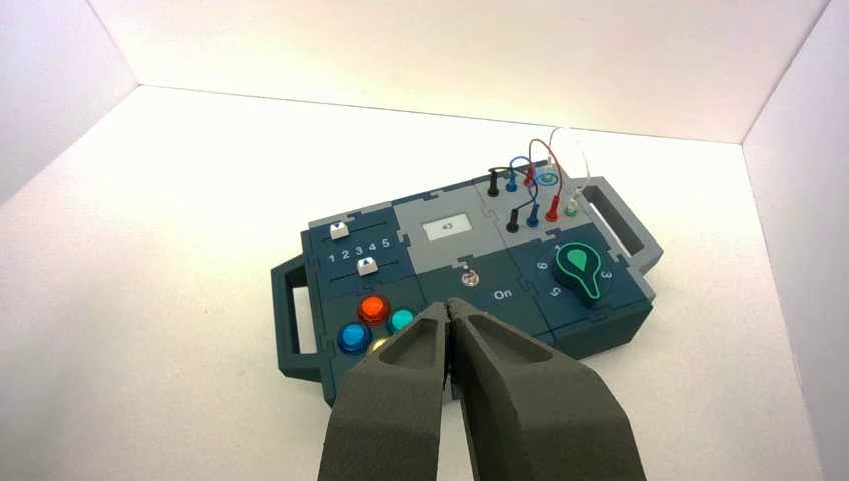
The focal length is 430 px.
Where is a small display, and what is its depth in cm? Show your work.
Position in the image: (450, 225)
Opposite edges: (425, 233), (468, 221)
Size in the image = √((468 - 425)² + (233 - 221)²) = 45 px
Actual size ≈ 4.9 cm
Distance from the camera = focal length × actual size / size in the image = 430 × 4.9 / 45 = 46.8 cm
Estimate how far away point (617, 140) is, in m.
0.674
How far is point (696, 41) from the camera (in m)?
0.564
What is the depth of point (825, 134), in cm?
45.7
